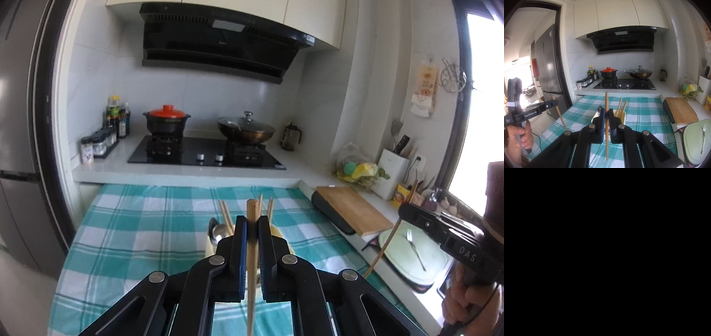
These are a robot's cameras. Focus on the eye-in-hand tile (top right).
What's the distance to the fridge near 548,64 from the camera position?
About 92.8 centimeters

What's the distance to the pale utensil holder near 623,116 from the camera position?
About 38.5 centimeters

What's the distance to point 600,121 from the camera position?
About 8.9 centimeters

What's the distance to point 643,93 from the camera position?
About 71.0 centimeters

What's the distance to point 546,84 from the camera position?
About 112.8 centimeters

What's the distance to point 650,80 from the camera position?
About 104.5 centimeters

